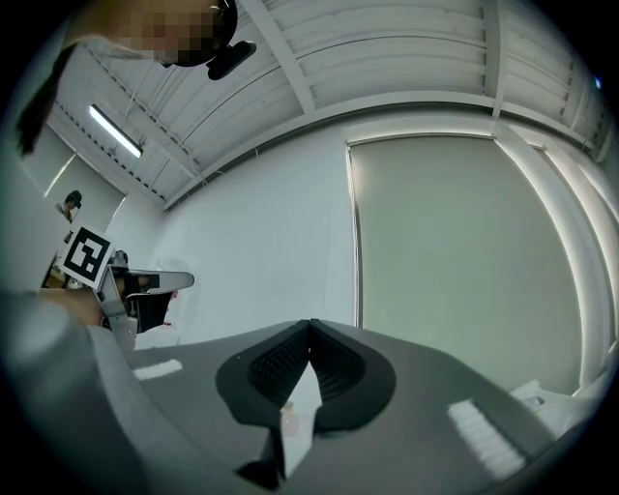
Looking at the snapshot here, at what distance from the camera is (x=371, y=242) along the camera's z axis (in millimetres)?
736

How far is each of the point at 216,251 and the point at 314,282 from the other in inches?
30.57

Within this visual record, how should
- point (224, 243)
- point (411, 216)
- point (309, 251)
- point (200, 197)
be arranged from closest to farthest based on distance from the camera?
point (309, 251), point (411, 216), point (224, 243), point (200, 197)

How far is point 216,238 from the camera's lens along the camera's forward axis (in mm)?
1009

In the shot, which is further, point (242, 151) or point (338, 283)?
point (242, 151)

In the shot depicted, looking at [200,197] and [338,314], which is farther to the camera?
[200,197]

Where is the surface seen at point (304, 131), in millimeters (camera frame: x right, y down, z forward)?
(-71, -1262, 1378)

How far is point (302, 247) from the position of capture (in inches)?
26.11

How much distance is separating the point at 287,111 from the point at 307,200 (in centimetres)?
124.9

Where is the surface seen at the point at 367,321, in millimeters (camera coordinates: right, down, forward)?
(244, 328, 568)

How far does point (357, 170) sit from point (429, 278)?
2.922ft

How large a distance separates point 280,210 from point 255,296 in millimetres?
502

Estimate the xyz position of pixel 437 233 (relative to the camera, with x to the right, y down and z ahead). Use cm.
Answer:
(66.1, -6.4, 61.8)

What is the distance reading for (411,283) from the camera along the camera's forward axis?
1.890ft

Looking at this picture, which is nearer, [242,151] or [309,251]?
[309,251]

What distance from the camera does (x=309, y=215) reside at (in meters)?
0.743

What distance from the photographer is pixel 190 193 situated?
7.213 feet

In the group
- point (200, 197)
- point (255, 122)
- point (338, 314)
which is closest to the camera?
point (338, 314)

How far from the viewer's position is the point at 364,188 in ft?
3.039

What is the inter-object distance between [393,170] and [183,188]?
10.219 feet

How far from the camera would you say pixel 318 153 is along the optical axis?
3.364 feet

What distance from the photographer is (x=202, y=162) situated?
1.780m

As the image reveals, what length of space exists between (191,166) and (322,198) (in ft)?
7.702
